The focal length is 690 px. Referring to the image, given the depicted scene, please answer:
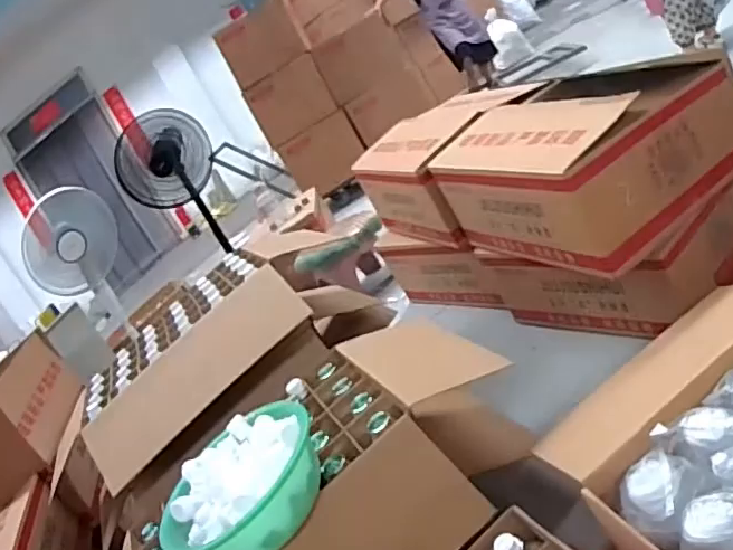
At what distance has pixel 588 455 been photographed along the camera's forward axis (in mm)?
1032

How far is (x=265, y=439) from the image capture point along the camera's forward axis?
1.19 metres

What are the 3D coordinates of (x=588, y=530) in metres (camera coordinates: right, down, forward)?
(0.419, 0.512, 1.243)

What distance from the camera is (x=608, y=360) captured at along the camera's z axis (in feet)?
5.16

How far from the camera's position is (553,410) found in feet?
4.91

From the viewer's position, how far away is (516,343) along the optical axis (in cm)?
186.1

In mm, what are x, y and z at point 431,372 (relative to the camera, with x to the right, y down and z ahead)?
(127, 190, 1345)

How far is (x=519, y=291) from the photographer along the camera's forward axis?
6.512 ft

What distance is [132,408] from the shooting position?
5.613 ft

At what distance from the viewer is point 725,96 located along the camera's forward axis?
4.675 feet

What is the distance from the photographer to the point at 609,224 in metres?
1.36

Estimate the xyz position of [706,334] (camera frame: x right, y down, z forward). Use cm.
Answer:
(59.5, 10.5, 109.7)
